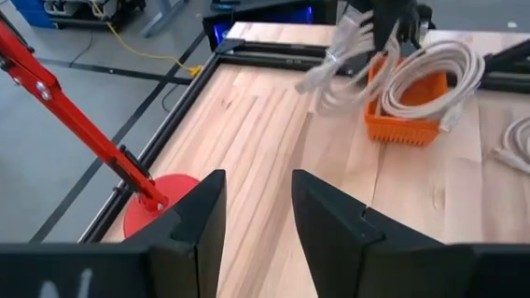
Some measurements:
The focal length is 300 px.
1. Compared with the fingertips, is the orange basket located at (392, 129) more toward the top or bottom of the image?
Top
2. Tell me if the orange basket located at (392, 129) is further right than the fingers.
Yep
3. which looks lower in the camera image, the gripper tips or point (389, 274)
Point (389, 274)
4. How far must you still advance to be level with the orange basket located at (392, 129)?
348 mm
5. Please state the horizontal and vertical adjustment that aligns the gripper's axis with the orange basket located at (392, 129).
236 mm to the right, 100 mm down
